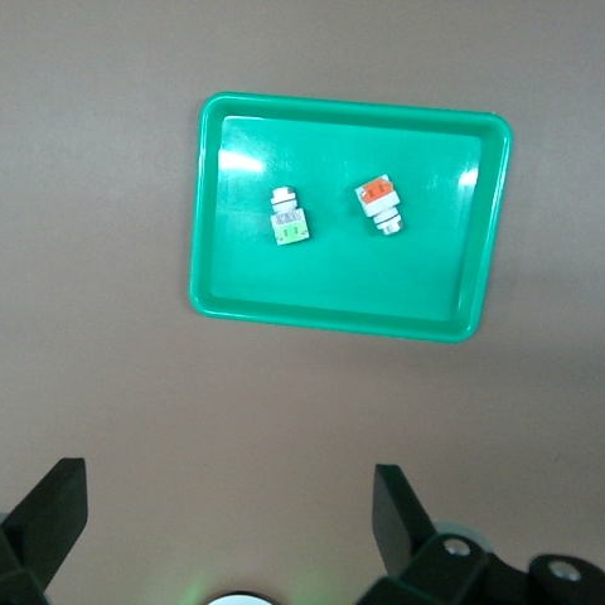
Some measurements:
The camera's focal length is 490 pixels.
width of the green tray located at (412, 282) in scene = 34 centimetres
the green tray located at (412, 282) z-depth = 58 centimetres
